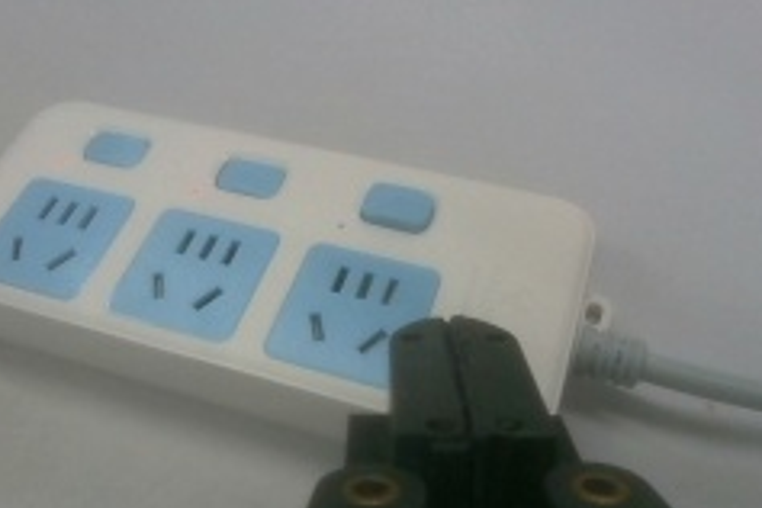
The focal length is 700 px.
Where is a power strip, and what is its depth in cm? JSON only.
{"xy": [213, 258], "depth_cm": 17.5}
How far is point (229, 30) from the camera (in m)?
0.266
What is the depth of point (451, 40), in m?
0.257
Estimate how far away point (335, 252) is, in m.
0.174
